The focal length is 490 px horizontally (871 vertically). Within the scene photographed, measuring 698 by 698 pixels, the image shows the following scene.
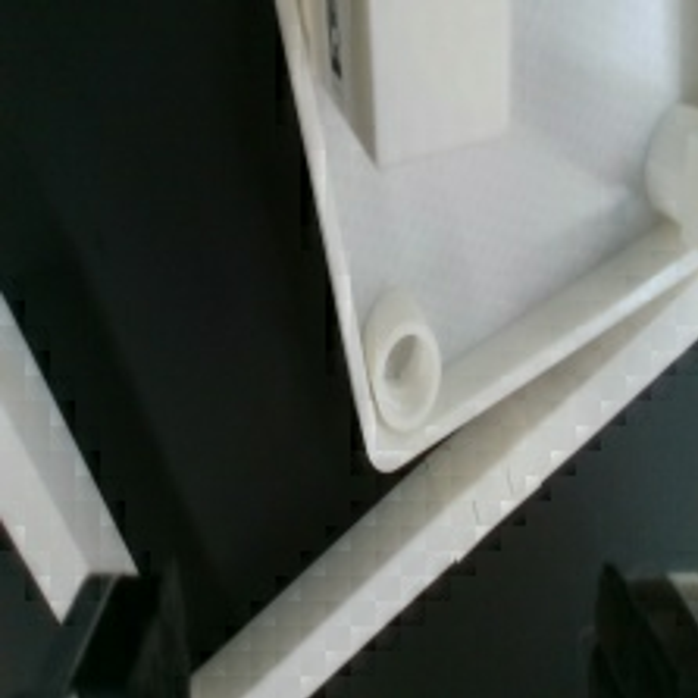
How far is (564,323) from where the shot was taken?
0.258m

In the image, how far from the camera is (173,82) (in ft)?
0.703

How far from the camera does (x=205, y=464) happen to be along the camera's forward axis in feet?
0.843

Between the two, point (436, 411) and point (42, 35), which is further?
point (436, 411)

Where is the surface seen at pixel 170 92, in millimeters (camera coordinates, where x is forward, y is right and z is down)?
(215, -77, -62)

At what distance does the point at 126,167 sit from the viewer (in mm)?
218

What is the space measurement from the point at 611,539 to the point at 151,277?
11.71 inches

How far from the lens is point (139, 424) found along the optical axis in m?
0.245

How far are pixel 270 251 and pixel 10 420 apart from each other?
118 millimetres

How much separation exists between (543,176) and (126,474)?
0.750 ft

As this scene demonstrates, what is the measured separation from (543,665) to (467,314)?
0.167 metres

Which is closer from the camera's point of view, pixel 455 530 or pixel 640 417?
pixel 455 530

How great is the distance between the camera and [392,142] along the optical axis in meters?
0.132

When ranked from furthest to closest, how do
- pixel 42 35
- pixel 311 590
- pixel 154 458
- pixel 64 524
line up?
pixel 311 590, pixel 154 458, pixel 64 524, pixel 42 35

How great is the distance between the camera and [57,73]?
20.5 centimetres

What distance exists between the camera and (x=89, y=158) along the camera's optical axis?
21.4cm

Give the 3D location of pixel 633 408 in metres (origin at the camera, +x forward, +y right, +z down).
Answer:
(0.308, 0.178, 0.021)

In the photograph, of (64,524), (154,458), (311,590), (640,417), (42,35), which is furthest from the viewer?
(640,417)

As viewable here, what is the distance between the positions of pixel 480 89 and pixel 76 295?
18.5cm

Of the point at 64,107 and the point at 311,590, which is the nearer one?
the point at 64,107

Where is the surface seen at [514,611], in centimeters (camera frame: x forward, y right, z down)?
(32.3, 10.9, 9.7)

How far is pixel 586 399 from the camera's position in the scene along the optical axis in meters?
0.260
